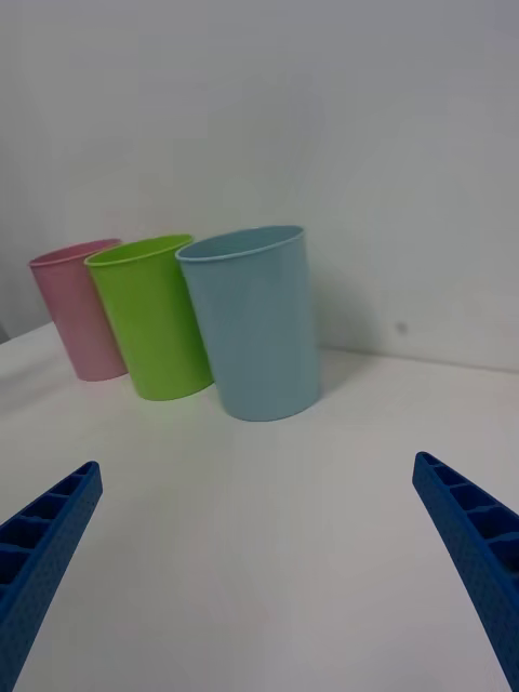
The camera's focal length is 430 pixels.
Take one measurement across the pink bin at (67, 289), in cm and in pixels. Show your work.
Actual span ≈ 24.6 cm
Edges: (74, 246), (80, 379)
Span in pixels = √((80 - 74)² + (379 - 246)²) = 133 px
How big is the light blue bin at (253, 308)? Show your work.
Actual span ≈ 26.2 cm
Edges: (238, 231), (262, 419)
Span in pixels = √((262 - 238)² + (419 - 231)²) = 190 px
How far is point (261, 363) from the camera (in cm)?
50.3
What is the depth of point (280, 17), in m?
0.479
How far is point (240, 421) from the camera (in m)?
0.557
